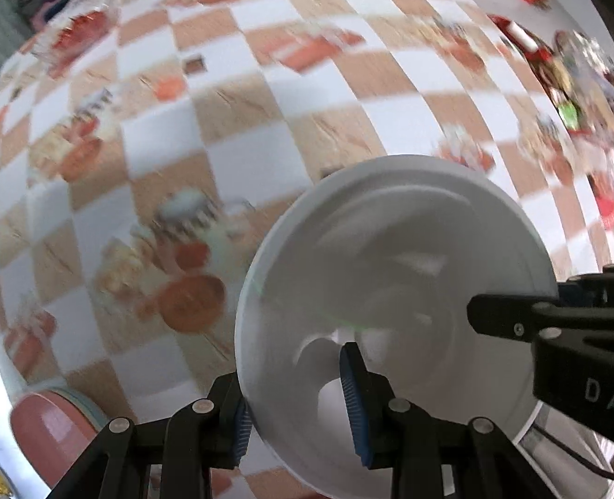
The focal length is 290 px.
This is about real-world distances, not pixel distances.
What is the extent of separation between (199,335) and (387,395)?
0.445ft

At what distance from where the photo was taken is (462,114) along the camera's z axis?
0.708ft

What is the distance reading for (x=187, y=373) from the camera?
167mm

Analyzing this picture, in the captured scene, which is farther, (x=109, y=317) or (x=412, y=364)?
(x=109, y=317)

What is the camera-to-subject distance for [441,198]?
98 millimetres

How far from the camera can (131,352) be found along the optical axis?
0.537ft

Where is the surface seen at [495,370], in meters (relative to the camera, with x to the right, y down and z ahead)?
(0.093, 0.056, 0.108)

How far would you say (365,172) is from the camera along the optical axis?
0.088 metres

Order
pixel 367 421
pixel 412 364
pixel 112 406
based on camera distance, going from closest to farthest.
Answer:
pixel 367 421, pixel 412 364, pixel 112 406

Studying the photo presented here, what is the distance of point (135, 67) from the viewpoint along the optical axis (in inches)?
7.59

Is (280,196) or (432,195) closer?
(432,195)

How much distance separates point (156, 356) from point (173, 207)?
0.102 m

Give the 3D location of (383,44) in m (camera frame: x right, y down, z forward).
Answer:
(0.073, -0.200, 0.218)

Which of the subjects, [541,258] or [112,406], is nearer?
[541,258]

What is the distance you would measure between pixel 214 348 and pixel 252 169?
0.123 m

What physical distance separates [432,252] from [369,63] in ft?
0.635

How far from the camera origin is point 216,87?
19.6cm

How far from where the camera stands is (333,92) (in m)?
0.204

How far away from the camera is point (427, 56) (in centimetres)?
22.2

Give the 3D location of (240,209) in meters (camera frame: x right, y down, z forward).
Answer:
(-0.044, -0.027, 0.185)

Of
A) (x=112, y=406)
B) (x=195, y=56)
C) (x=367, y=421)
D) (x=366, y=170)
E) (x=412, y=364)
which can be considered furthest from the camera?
(x=195, y=56)

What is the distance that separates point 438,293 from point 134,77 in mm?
289

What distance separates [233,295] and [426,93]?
23.2 centimetres
